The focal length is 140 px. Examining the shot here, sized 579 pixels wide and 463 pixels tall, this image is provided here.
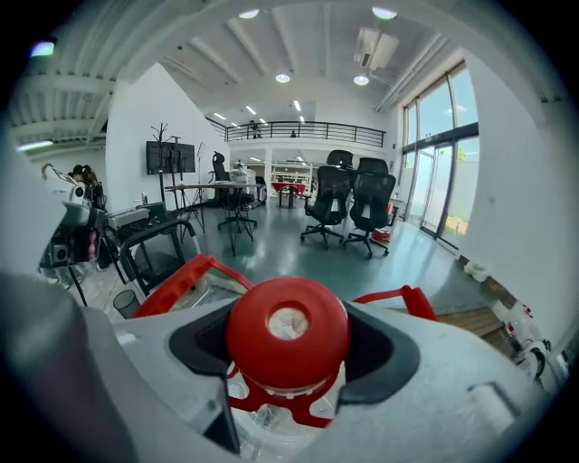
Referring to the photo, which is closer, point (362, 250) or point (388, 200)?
point (388, 200)

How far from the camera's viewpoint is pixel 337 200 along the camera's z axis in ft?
5.199

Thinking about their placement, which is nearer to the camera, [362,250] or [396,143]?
[362,250]

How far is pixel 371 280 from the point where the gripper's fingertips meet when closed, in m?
1.363

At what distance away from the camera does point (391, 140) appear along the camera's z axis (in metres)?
4.116

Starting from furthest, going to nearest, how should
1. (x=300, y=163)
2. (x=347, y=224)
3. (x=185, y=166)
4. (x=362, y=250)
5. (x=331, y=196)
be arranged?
1. (x=300, y=163)
2. (x=185, y=166)
3. (x=347, y=224)
4. (x=362, y=250)
5. (x=331, y=196)

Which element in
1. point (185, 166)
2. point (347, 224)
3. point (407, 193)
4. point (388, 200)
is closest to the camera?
point (388, 200)

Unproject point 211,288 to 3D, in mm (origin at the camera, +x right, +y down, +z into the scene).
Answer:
(-689, 461, 1025)

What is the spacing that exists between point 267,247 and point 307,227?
0.869 meters

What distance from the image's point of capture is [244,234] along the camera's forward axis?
196.8cm

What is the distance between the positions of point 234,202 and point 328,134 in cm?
564.7

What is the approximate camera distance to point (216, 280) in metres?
1.093

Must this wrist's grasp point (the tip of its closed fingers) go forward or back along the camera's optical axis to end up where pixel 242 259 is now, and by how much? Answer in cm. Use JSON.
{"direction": "forward", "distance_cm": 126.1}

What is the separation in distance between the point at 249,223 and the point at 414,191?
4.913m

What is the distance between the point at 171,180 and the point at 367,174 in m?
3.720

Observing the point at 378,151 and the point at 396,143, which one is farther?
the point at 378,151

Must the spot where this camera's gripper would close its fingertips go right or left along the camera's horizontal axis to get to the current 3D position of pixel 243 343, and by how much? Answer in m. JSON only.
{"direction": "left", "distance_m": 0.022}

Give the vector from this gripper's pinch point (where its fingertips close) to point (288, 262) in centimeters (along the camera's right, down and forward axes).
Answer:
(-3.1, 23.3, 128.1)

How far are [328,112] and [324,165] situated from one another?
5.882 m

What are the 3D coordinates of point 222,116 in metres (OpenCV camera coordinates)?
(-3.637, -6.217, 5.312)

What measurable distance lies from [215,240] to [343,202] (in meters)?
1.746

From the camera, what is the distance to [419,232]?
9.162 feet

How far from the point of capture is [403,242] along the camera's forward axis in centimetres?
211.1

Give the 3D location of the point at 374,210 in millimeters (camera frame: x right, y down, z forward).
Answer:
(932, -282, 1397)

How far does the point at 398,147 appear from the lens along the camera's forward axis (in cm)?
378.3

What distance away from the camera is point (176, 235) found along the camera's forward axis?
101.7 cm

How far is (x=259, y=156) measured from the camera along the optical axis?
249.08 inches
